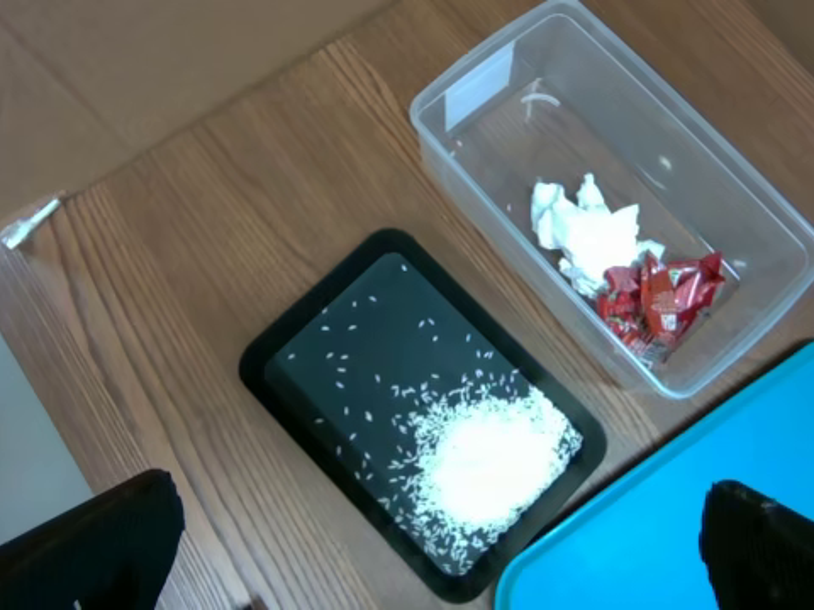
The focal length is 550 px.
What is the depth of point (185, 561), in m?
0.452
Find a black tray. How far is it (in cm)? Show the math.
Pixel: (289, 380)
Opposite edges: (314, 287), (538, 531)
Size in pixels = √((538 − 314)² + (531 − 287)²) = 331 px
Real size ≈ 28.8 cm
Distance from the camera = focal length × real size ÷ size in pixels = 550 × 28.8 ÷ 331 = 47.9 cm
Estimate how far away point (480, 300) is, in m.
0.509
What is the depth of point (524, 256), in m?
0.453
